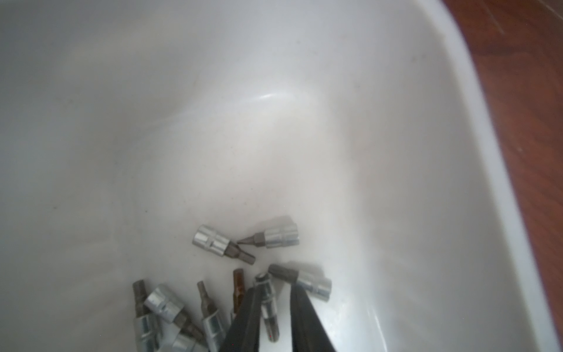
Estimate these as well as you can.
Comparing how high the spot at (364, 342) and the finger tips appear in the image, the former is lower.
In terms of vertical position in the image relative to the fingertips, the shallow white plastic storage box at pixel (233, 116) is further up.
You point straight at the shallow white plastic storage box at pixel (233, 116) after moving 1.0 in left and 2.6 in up.
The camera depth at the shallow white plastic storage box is 4.6 in.
